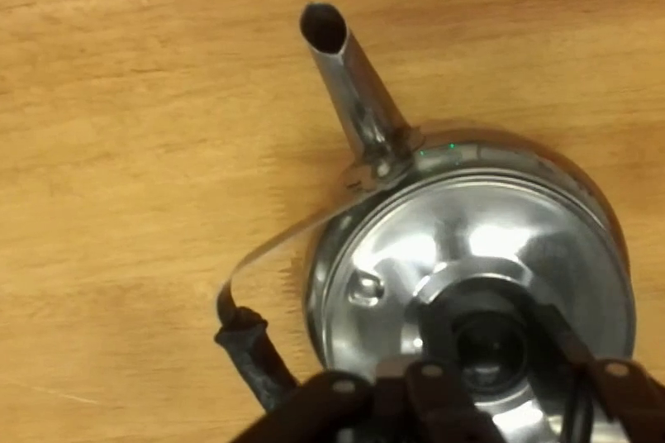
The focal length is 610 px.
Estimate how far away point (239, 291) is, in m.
0.263
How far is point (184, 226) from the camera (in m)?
0.253
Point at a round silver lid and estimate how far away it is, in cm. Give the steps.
Pixel: (475, 225)
Edge pixels: (328, 279), (621, 258)
Size in pixels = √((621 - 328)² + (279 - 258)²) = 294 px
True size ≈ 8.3 cm
Depth = focal length × true size / size in pixels = 610 × 8.3 / 294 = 17.2 cm
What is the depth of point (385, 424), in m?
0.118
